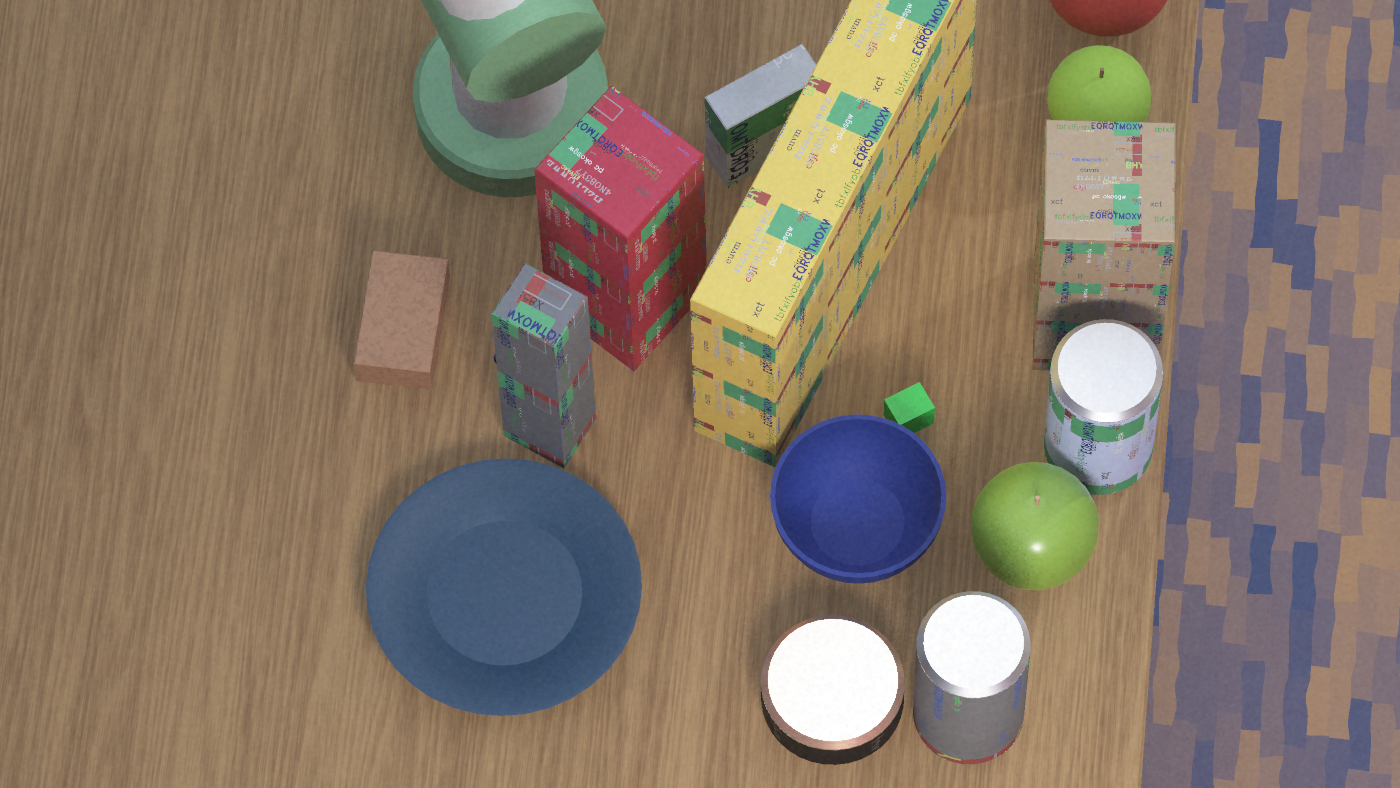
[request] How far into the scene is the can at column 1103, row 404, counting from the camera?
[reply] About 3.89m.
[request] Let me know the depth of the box at column 753, row 114.
[reply] About 4.00m.
[request] Determine whether the block at column 910, row 408 is positioned at a distance of less than 2.4m from the camera. Yes or no?
[reply] No.
[request] Which is at a greater distance from the camera, pixel column 140, row 601 or pixel column 1191, row 221?
[reply] Pixel column 1191, row 221.
